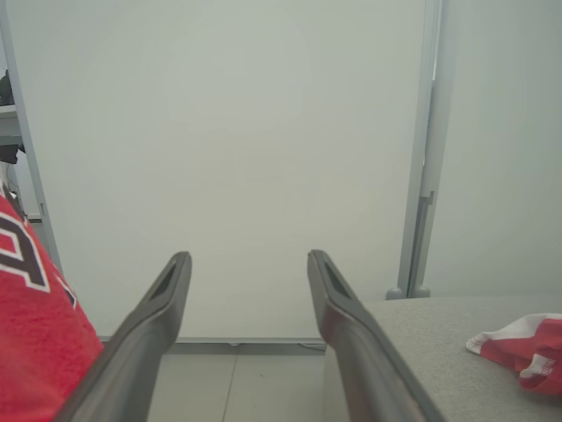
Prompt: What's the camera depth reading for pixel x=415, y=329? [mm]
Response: Roughly 429 mm

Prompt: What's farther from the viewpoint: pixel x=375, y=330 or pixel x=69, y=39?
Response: Pixel x=69, y=39

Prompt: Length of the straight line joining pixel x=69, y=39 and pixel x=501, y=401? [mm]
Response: Roughly 918 mm

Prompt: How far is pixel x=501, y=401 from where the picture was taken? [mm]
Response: Roughly 299 mm

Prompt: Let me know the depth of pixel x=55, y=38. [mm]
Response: Roughly 564 mm

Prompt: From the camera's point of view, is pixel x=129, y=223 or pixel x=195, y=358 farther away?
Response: Pixel x=195, y=358

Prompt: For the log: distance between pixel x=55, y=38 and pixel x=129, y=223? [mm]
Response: Roughly 446 mm

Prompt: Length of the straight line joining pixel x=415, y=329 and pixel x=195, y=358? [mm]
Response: Roughly 631 mm

